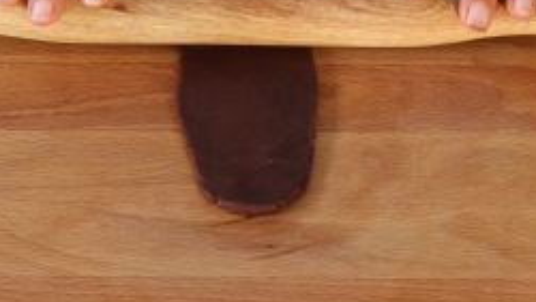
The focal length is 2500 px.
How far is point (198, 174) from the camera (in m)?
1.225
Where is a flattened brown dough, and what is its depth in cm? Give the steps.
Location: (249, 123)
Endpoints: (239, 48), (260, 213)
Apparent size = sqrt((260 - 239)**2 + (213 - 48)**2) = 166 px
Actual size ~ 8.3 cm
Depth = focal length * actual size / apparent size = 2500 * 8.3 / 166 = 125.0 cm
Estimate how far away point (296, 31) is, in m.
1.262
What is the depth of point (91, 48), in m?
1.281
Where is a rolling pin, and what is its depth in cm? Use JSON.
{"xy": [232, 16], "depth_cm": 126.0}
